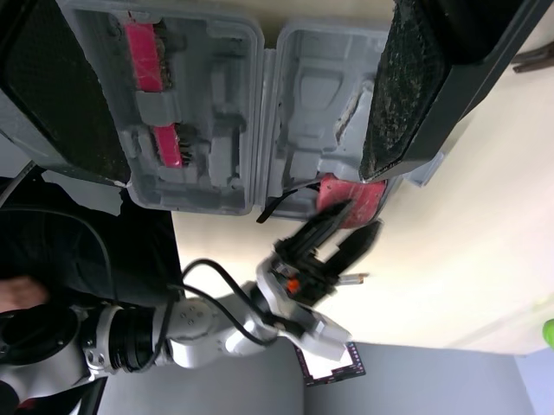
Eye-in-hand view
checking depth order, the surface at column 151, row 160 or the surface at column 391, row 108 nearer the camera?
The surface at column 391, row 108 is nearer the lens.
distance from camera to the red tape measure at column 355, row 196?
It's roughly 315 mm from the lens.
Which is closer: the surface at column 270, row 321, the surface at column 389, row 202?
the surface at column 270, row 321
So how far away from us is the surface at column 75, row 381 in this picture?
It's roughly 312 mm from the lens.
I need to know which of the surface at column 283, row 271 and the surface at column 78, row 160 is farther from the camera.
the surface at column 283, row 271
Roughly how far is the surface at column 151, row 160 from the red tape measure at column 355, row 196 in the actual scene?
They're about 184 mm apart.
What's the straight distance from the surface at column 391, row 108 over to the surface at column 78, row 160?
71 mm or so.
